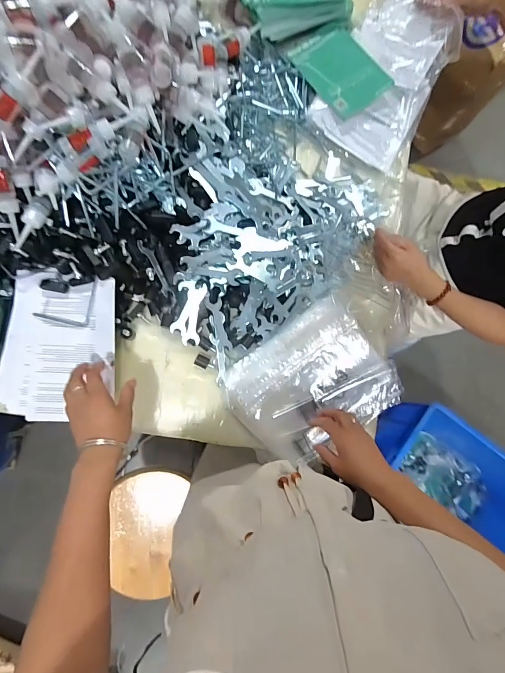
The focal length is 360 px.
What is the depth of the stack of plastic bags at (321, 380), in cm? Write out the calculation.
Endpoints: (250, 432), (369, 342)
Physical size ≈ 25.3 cm
Size in the image = √((369 − 250)² + (432 − 342)²) = 149 px
Distance = focal length × physical size / size in the image = 360 × 25.3 / 149 = 61.1 cm
